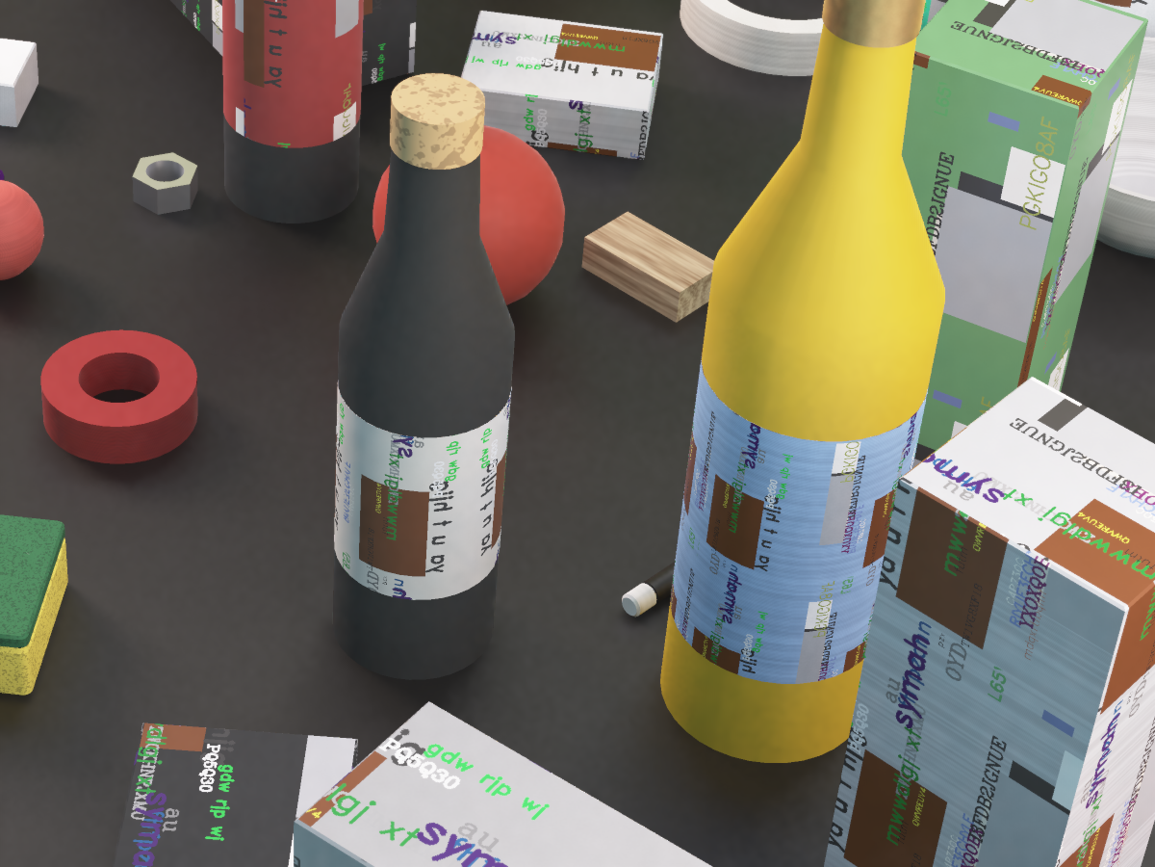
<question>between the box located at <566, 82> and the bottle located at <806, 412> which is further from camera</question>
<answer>box</answer>
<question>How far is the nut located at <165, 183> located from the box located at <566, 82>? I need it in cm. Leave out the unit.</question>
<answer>19.3</answer>
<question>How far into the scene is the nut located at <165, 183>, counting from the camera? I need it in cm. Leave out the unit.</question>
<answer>121.1</answer>
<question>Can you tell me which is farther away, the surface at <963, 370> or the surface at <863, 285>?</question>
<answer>surface at <963, 370></answer>
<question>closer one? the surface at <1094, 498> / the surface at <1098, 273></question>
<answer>surface at <1094, 498></answer>
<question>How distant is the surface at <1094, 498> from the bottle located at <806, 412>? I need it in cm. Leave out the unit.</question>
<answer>12.9</answer>
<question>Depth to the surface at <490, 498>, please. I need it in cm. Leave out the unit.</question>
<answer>96.8</answer>
